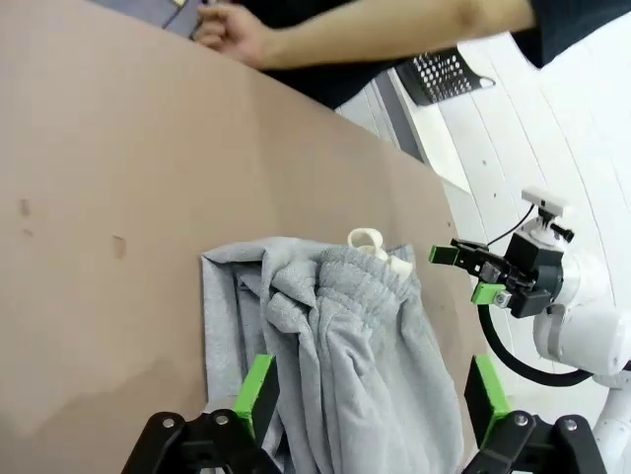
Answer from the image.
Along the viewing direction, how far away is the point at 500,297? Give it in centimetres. 37.7 centimetres
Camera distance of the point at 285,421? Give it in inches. 7.2 inches
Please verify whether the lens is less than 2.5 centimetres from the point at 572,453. nope
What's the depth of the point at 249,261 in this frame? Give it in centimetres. 22.7 centimetres
